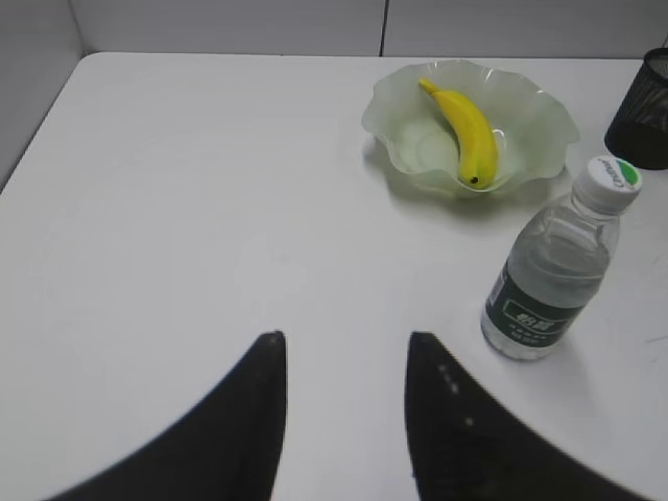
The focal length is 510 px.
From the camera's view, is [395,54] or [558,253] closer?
[558,253]

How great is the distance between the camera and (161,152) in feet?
1.793

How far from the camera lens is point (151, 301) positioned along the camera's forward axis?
0.417m

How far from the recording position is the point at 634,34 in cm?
70.5

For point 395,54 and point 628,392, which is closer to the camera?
point 628,392

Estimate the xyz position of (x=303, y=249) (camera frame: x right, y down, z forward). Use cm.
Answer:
(-2.8, 1.7, 46.1)

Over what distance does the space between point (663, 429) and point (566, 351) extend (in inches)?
3.11

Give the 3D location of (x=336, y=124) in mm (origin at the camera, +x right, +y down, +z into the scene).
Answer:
(3, -123, 593)

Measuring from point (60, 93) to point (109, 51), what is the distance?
0.345 feet

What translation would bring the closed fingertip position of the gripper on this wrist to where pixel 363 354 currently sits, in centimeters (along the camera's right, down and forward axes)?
(2.0, 5.9, 27.2)

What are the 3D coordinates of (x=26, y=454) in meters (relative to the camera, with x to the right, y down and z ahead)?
(-0.199, 0.145, 0.335)

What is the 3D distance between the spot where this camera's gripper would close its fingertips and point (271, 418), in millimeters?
25

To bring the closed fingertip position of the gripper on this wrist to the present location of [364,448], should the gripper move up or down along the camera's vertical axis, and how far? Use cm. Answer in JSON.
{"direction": "down", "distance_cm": 11.0}

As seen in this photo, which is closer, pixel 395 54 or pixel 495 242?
pixel 495 242

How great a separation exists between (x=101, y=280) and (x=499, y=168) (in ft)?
1.321

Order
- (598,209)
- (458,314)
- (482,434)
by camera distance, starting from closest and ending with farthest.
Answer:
(482,434)
(598,209)
(458,314)

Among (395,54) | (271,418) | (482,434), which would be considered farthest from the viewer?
(395,54)

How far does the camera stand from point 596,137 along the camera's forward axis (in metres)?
0.598

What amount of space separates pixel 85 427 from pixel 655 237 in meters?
0.509

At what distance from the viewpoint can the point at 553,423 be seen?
0.363 meters

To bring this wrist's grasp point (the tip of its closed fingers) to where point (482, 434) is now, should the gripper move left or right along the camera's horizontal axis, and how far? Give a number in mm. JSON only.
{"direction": "right", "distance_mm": 19}

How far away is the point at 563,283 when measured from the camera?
0.322 meters

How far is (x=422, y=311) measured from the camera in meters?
0.420

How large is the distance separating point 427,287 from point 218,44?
450 mm

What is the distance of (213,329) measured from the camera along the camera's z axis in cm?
40.2

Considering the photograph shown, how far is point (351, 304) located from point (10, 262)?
0.291 m

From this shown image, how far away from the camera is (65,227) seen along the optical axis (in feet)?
1.539
